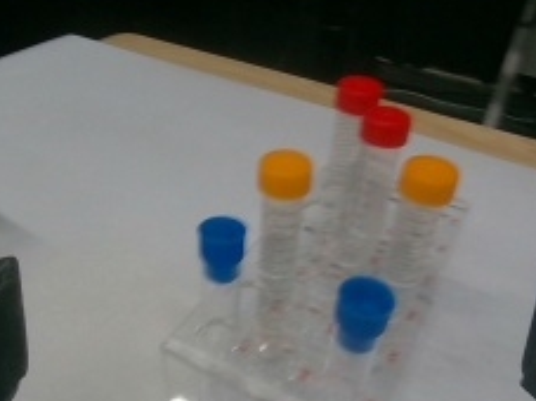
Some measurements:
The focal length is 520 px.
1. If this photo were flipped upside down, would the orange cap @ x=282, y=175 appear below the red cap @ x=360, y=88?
no
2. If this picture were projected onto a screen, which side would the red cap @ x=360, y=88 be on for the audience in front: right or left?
right
